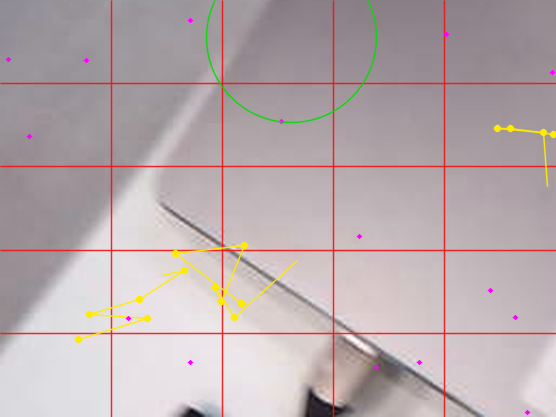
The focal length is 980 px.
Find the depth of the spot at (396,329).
approximately 22.2 cm
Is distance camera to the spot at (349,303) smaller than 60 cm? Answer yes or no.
yes
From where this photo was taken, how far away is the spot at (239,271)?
approximately 28.1 cm
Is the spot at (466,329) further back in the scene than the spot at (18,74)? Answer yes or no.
no
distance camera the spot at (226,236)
approximately 26.2 cm
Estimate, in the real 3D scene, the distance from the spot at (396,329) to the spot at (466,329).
approximately 1.7 cm
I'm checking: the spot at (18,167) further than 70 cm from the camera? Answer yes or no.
yes
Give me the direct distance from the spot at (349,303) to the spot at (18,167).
approximately 135.5 cm
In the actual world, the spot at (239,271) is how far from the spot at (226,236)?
approximately 2.2 cm
